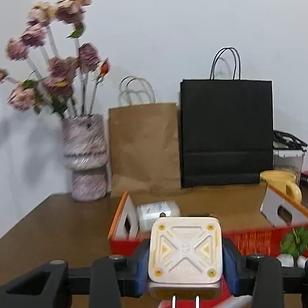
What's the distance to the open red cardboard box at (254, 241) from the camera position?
39.5 centimeters
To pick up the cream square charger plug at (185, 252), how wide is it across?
3.5 centimeters
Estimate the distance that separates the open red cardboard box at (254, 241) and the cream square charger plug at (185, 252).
29.4 centimeters
